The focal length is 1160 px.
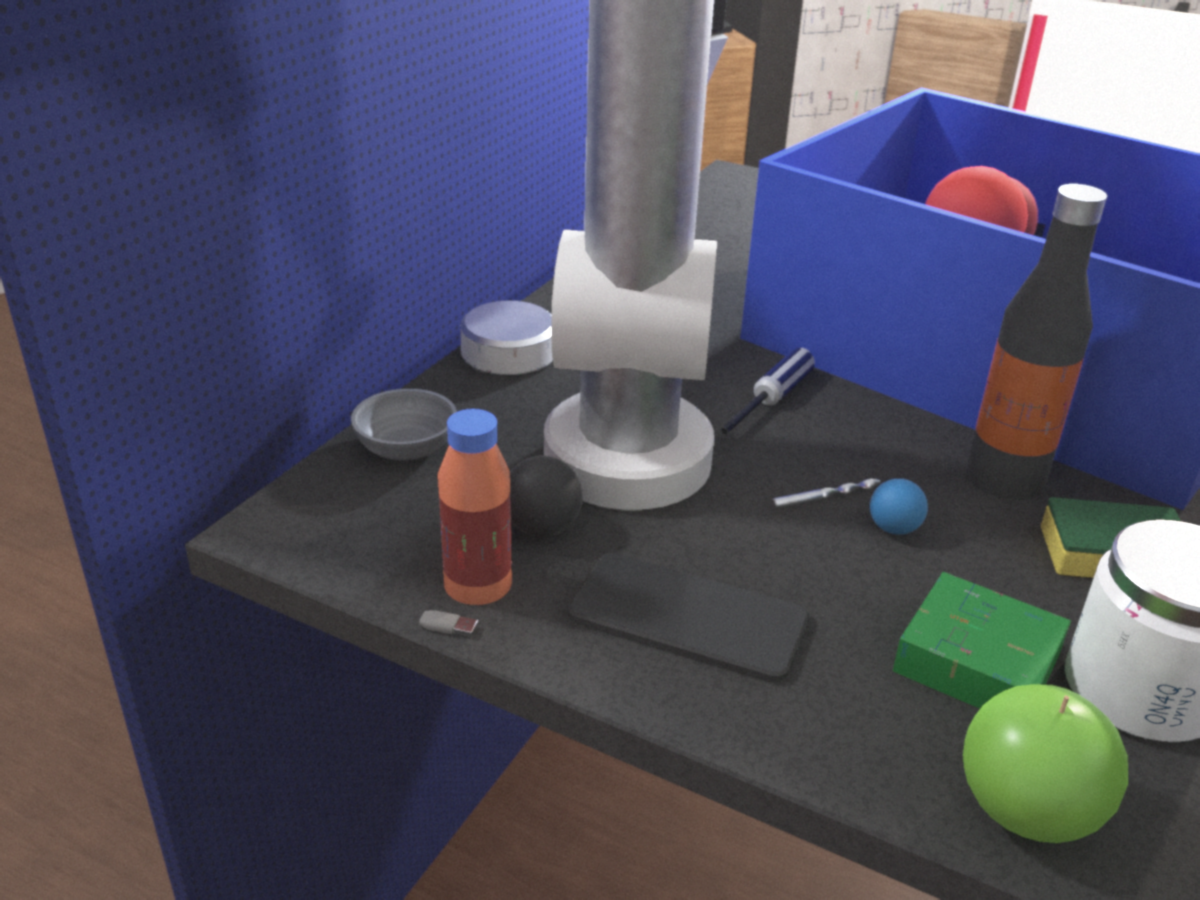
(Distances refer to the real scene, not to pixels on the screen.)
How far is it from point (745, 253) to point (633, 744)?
69.5 cm

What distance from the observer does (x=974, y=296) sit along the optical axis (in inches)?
35.63

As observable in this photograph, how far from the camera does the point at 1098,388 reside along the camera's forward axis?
87.1 centimetres

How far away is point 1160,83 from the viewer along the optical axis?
2.147 m

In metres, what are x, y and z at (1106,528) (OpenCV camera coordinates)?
(0.350, 0.054, 0.799)

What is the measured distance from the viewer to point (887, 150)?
115.2 centimetres

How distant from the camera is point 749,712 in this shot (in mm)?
682

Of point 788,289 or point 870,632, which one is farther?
point 788,289

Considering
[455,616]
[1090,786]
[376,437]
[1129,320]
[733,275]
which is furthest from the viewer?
[733,275]

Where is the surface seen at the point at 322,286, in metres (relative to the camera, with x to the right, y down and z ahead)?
(-0.238, -0.140, 0.991)

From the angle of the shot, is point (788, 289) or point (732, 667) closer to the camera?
point (732, 667)

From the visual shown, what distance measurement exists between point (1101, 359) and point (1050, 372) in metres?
0.077

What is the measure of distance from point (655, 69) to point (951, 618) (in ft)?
1.245

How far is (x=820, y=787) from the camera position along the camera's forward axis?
637mm

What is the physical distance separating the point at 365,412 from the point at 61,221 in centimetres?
26.0

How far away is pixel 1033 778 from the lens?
1.881ft

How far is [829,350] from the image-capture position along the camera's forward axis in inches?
39.98
